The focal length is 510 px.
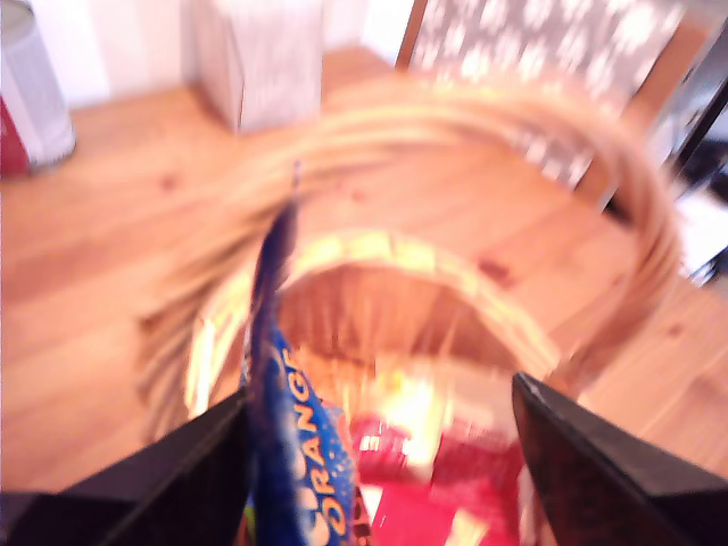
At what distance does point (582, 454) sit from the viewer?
9.4 centimetres

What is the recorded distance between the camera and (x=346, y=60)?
2.208ft

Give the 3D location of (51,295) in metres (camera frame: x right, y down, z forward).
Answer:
(-0.234, 0.012, 0.378)

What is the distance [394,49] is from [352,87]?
10.7 cm

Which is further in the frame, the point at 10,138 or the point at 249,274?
the point at 10,138

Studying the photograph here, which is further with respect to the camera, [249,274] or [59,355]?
[59,355]

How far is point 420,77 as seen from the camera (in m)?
0.66

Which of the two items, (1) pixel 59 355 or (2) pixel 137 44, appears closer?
(1) pixel 59 355

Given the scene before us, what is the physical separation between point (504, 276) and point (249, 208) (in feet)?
0.77

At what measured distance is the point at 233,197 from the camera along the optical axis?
47.3 cm

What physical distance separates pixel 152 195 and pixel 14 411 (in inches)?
8.46

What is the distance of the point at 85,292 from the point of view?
38.3 cm

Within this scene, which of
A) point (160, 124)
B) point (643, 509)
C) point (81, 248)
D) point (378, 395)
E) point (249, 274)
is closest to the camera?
point (643, 509)

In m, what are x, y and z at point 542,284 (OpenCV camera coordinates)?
(0.146, 0.005, 0.441)

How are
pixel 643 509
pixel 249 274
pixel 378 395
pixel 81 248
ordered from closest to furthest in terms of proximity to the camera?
pixel 643 509
pixel 249 274
pixel 378 395
pixel 81 248

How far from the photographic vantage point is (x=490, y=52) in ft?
1.87

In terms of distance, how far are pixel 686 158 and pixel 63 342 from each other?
1030mm

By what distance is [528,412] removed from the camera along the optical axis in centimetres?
11.9

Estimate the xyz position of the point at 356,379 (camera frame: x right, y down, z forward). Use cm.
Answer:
(-1.0, 6.6, 33.8)

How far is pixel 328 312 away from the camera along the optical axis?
0.31m

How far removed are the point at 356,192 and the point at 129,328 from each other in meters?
0.24

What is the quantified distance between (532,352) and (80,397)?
0.28 meters

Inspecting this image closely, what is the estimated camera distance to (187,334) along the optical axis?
36.8cm
